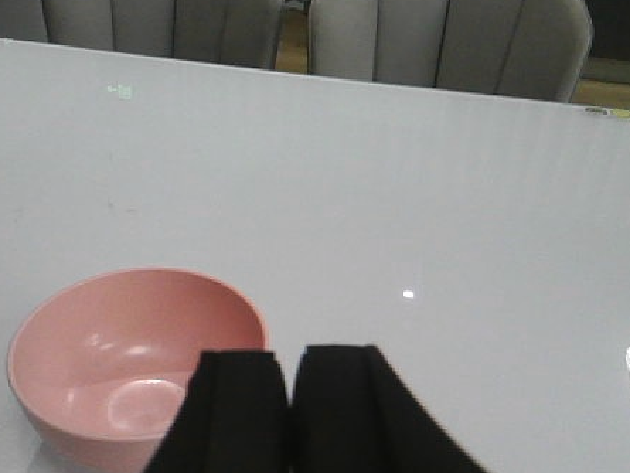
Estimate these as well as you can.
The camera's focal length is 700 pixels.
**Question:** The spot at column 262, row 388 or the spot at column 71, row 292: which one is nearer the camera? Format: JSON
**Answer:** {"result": "spot at column 262, row 388"}

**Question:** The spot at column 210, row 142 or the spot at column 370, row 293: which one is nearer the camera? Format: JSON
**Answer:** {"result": "spot at column 370, row 293"}

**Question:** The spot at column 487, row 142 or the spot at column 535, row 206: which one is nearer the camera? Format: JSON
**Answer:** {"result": "spot at column 535, row 206"}

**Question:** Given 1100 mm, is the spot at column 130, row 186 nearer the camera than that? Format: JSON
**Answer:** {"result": true}

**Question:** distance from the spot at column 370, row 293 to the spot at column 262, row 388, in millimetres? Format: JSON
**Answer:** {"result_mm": 430}

